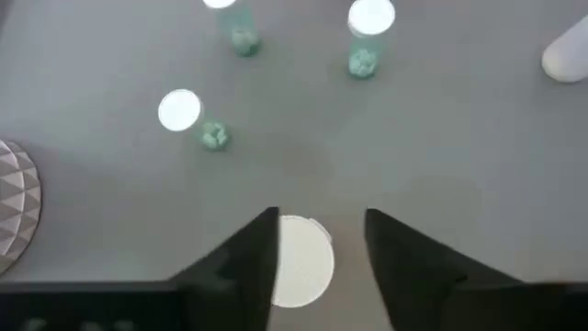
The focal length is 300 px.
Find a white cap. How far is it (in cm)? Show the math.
Pixel: (366, 21)
Endpoints: (348, 17), (394, 17)
Size in the image = 394 - 348 = 46 px
Real size ≈ 2.5 cm
Depth = focal length * real size / size in the image = 300 * 2.5 / 46 = 16.3 cm
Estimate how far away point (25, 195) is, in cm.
22.3
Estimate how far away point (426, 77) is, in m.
0.22
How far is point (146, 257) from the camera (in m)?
0.22
